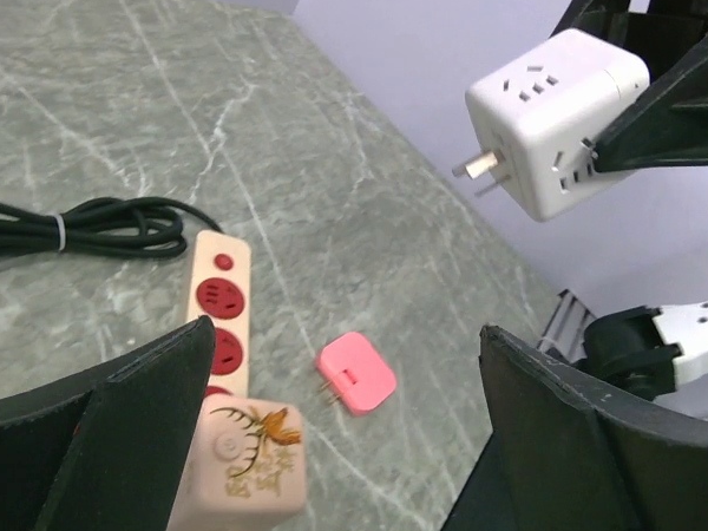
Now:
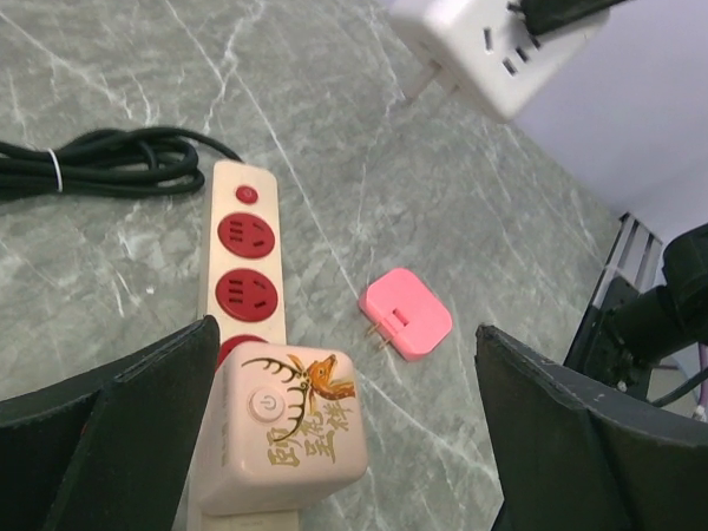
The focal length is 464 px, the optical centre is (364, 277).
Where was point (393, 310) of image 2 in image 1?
[344, 370]
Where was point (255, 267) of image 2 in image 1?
[226, 326]
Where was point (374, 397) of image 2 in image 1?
[321, 446]
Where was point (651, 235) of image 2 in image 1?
[587, 311]
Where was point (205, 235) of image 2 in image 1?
[184, 295]
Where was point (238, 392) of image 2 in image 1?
[206, 435]
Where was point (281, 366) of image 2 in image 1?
[242, 415]
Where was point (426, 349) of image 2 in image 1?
[371, 406]
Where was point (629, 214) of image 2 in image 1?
[568, 290]
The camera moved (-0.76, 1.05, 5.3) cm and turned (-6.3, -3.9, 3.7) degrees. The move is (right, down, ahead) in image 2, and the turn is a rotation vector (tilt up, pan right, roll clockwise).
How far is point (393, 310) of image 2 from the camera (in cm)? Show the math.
Match in image 1: (344, 370)
Lens distortion: small
With the camera's turn undone = (344, 370) rotated by (6.3, 3.9, -3.7) degrees = (380, 318)
Shift in x = 380 − 393 = -13 px
Pixels from centre = 380 − 364 = 16 px
Depth = (focal length × move right − pixels from centre × move ahead) ÷ shift = (464 × (-0.76) − 16 × 5.3) ÷ (-13) = (-352.64 − 84.8) ÷ (-13) = -437.44 ÷ (-13) = 33.6 cm
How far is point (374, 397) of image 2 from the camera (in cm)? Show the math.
Match in image 1: (321, 446)
Lens distortion: small
With the camera's turn undone = (321, 446) rotated by (6.3, 3.9, -3.7) degrees = (363, 391)
Shift in x = 363 − 374 = -11 px
Pixels from centre = 363 − 364 = -1 px
Depth = (focal length × move right − pixels from centre × move ahead) ÷ shift = (464 × (-0.76) − (-1) × 5.3) ÷ (-11) = (-352.64 − (-5.3)) ÷ (-11) = -347.34 ÷ (-11) = 31.6 cm
